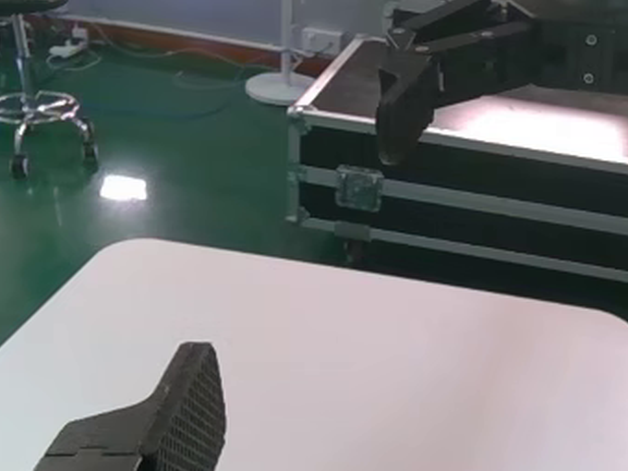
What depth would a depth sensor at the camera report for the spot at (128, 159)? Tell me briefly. 2.73m.
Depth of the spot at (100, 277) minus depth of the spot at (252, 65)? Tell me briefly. Estimated -2.69m.
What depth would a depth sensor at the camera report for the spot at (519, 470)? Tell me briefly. Around 0.61m.
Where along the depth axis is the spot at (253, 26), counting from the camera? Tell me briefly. That's 3.53m.
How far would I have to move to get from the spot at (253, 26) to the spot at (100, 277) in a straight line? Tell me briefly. The distance is about 2.83m.
